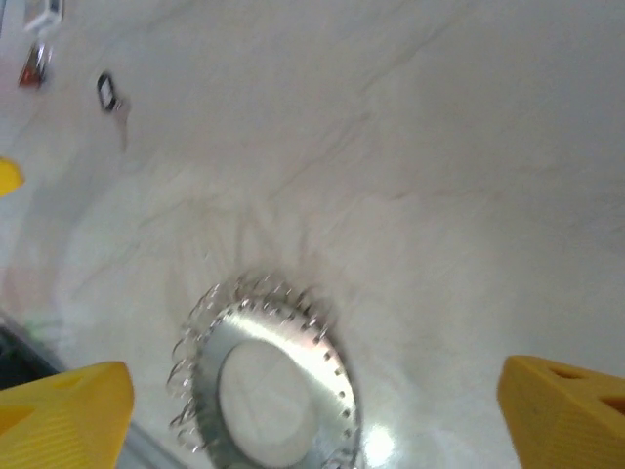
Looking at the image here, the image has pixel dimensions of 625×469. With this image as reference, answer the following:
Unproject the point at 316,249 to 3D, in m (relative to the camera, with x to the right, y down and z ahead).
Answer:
(0.006, 0.009, 0.246)

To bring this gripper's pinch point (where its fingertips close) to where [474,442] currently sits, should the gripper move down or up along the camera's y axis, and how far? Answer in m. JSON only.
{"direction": "down", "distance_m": 0.068}

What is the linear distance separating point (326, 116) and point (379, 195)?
2.58 inches

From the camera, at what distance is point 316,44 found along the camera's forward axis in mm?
256

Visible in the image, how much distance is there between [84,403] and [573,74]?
0.225 m

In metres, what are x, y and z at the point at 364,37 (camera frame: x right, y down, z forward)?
(0.035, -0.123, 0.237)

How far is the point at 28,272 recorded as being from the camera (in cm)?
46.4

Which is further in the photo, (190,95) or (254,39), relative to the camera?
(190,95)

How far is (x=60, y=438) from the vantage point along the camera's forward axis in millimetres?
70

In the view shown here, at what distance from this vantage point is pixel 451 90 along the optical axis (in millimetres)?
207

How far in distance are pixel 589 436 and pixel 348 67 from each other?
0.227m

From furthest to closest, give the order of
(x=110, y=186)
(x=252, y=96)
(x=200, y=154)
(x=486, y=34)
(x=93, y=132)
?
(x=93, y=132) > (x=110, y=186) > (x=200, y=154) > (x=252, y=96) > (x=486, y=34)

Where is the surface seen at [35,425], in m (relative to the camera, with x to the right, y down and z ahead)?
(-0.046, 0.032, 0.065)

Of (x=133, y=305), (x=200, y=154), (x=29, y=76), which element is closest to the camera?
(x=200, y=154)

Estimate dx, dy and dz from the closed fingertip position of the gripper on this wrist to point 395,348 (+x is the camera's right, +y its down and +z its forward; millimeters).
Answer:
(48, 28, 121)

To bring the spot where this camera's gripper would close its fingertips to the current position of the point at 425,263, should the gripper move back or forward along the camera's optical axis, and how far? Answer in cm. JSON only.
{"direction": "forward", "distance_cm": 11.6}

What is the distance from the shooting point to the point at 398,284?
0.216m

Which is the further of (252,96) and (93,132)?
(93,132)

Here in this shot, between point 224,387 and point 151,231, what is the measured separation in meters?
0.150

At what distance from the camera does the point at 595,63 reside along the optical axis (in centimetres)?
17.3

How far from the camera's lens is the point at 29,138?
0.487 meters

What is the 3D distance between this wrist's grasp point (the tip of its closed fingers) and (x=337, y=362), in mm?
146

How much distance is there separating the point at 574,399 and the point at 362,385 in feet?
0.546

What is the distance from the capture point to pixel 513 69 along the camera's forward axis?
7.52 inches

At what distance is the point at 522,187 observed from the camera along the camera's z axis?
18.6 centimetres

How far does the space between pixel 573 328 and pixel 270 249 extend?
176 mm

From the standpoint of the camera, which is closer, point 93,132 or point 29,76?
point 93,132
